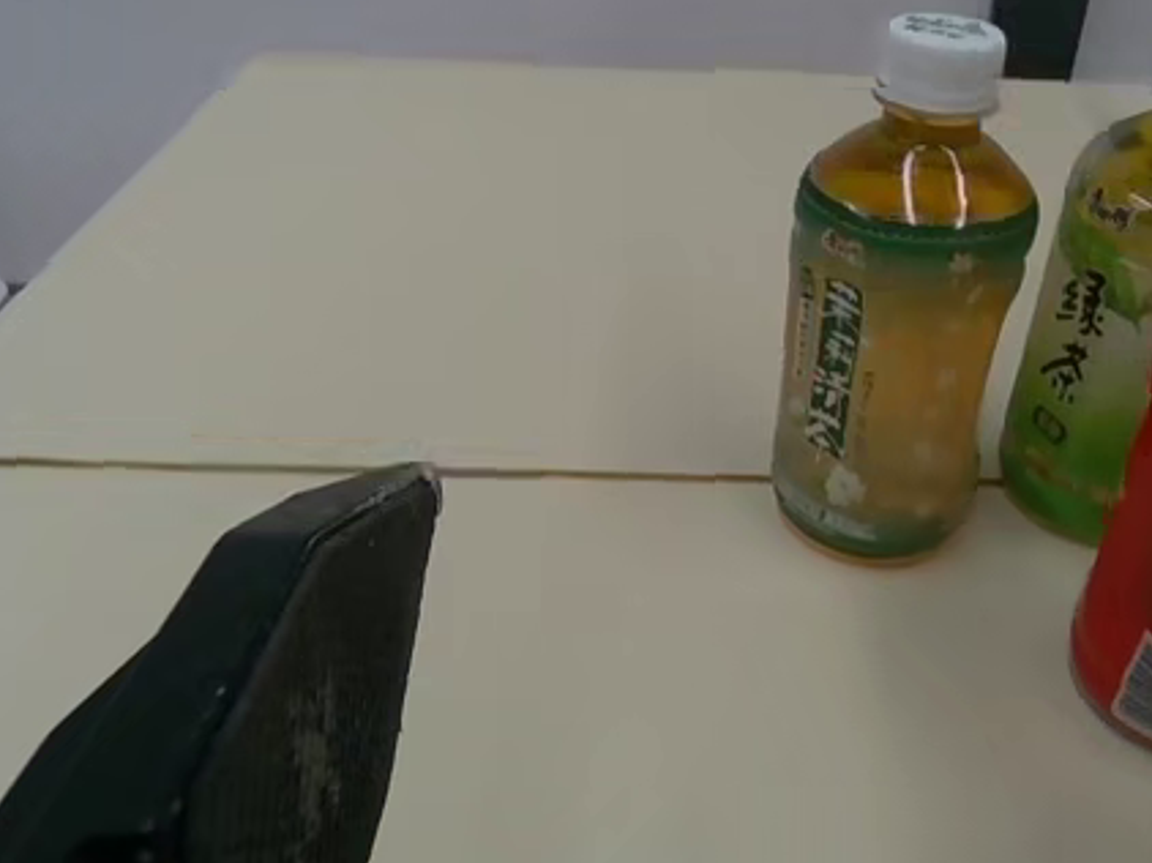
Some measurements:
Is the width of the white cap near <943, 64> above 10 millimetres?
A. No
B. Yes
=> B
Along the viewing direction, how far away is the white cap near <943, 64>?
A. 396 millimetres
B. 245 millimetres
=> B
